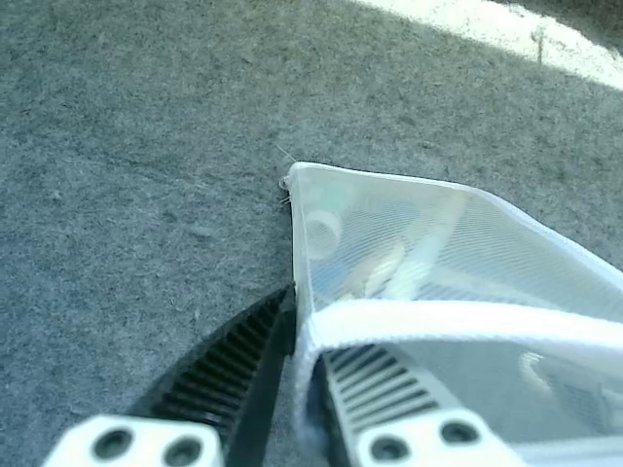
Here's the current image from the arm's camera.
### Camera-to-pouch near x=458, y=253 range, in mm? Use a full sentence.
The depth of the pouch near x=458, y=253 is 260 millimeters.

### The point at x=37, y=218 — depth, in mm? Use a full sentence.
In this image, the depth of the point at x=37, y=218 is roughly 281 millimeters.

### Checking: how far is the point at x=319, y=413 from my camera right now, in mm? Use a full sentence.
The point at x=319, y=413 sits 106 millimeters from the camera.

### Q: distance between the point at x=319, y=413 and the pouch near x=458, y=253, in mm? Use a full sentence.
From the point at x=319, y=413 to the pouch near x=458, y=253 it is 178 millimeters.

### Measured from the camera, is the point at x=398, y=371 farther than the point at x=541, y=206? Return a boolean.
false

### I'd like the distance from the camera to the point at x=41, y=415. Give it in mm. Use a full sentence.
In this image, the depth of the point at x=41, y=415 is roughly 262 millimeters.

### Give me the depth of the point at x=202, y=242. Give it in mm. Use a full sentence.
Along the camera's viewing axis, the point at x=202, y=242 is 283 millimeters out.

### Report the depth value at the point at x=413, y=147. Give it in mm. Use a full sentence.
The photo places the point at x=413, y=147 at a depth of 300 millimeters.

